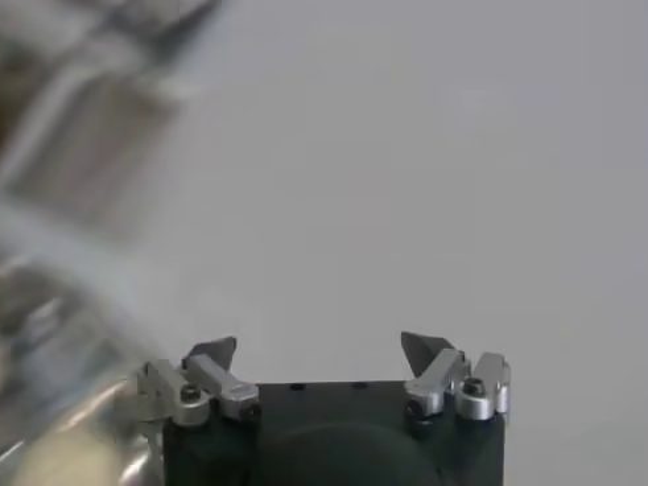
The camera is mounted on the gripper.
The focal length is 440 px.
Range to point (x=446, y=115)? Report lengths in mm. I'd say 475 mm.
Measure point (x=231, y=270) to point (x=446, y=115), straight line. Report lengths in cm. I get 34.2 cm.
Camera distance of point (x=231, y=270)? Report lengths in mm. Around 607 mm.
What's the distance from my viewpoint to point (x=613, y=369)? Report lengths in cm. Approximately 32.7 cm.
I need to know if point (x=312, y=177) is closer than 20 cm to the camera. Nope
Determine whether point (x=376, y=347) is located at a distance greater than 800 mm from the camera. Nope
